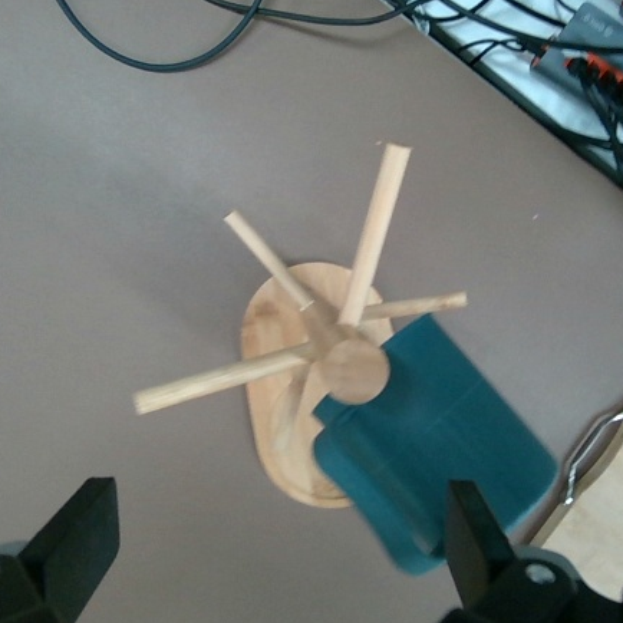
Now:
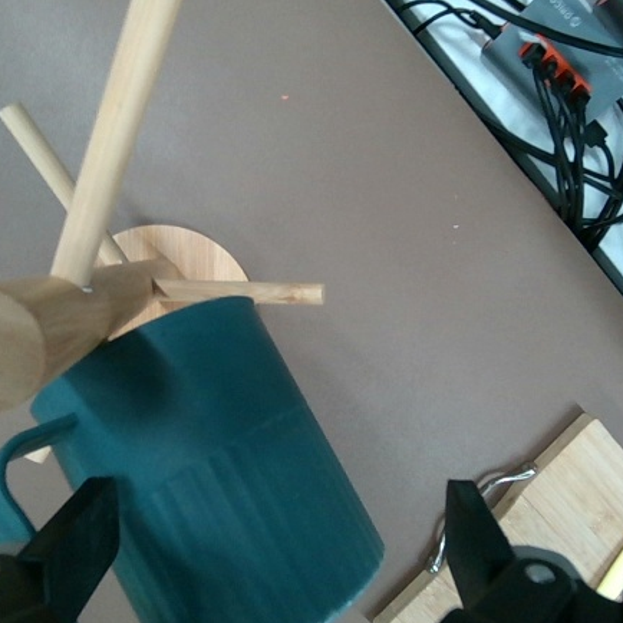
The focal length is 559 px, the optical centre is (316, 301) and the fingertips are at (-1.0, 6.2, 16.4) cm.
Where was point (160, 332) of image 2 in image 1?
[397, 346]
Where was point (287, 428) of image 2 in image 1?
[477, 396]
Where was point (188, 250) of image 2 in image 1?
[328, 279]
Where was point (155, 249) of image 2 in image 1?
[303, 282]
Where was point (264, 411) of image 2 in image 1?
[463, 386]
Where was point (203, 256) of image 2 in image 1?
[339, 281]
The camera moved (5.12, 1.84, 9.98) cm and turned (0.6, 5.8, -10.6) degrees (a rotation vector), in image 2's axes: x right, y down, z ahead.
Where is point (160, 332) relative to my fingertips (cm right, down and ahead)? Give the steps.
Match in image 1: (397, 346)
Lens distortion: small
Corrected for the turn = (397, 346) rotated by (-0.6, -5.8, 10.6) degrees = (330, 360)
Shift in x = 330 - 160 = 170 px
Pixels from centre = 330 - 316 = 14 px
Depth = (focal length · move right - pixels from centre · move ahead) / shift = (559 · 5.12 - 14 · 9.98) / 170 = (2862.08 - 139.72) / 170 = 2722.36 / 170 = 16.0 cm
Right of the camera = (x - centre x) · depth / focal length = (160 - 316) · 16.0 / 559 = -4.5 cm
Down from the camera = (y - centre y) · depth / focal length = (332 - 301) · 16.0 / 559 = 0.9 cm
Offset = (right, down, depth) - fingertips = (-4.5, 0.9, 16.0) - (-1.0, 6.2, 16.4) = (-3.5, -5.3, -0.4) cm
Is that point where the fingertips would close? no
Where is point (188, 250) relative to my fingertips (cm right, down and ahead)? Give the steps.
Match in image 1: (328, 279)
Lens distortion: small
Corrected for the turn = (328, 279) rotated by (-0.6, -5.8, 10.6) degrees = (275, 282)
Shift in x = 275 - 188 = 87 px
Pixels from centre = 275 - 316 = -41 px
Depth = (focal length · move right - pixels from centre · move ahead) / shift = (559 · 5.12 - (-41) · 9.98) / 87 = (2862.08 - (-409.18)) / 87 = 3271.26 / 87 = 37.6 cm
Right of the camera = (x - centre x) · depth / focal length = (188 - 316) · 37.6 / 559 = -8.6 cm
Down from the camera = (y - centre y) · depth / focal length = (250 - 301) · 37.6 / 559 = -3.4 cm
Offset = (right, down, depth) - fingertips = (-8.6, -3.4, 37.6) - (-1.0, 6.2, 16.4) = (-7.6, -9.6, 21.2) cm
Is that point where the fingertips would close? no
